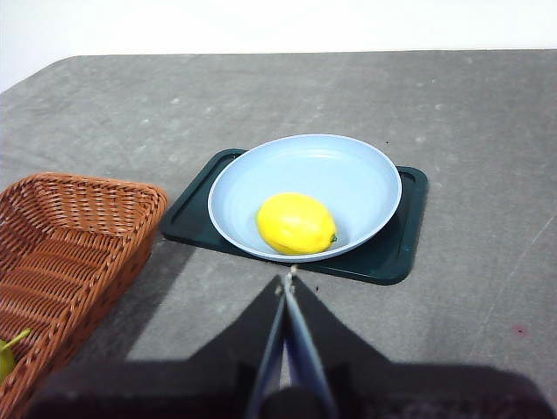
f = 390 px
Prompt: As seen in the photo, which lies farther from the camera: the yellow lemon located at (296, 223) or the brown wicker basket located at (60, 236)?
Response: brown wicker basket

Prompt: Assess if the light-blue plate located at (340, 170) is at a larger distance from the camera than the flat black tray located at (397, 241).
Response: Yes

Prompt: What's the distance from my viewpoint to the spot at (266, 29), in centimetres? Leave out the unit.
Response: 74.3

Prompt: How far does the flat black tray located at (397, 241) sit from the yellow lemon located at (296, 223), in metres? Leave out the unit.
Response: 0.102

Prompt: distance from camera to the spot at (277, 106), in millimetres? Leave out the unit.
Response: 608

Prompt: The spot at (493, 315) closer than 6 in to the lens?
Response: No

